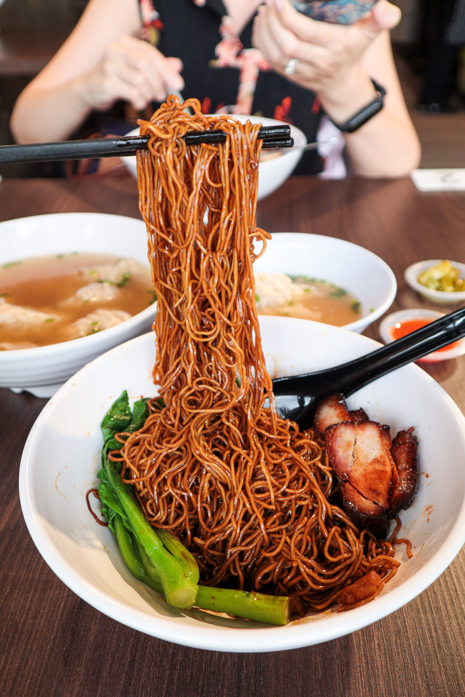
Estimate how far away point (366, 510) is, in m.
0.34
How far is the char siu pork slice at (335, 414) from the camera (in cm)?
38.0
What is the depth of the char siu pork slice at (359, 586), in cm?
30.7
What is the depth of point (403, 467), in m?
0.34
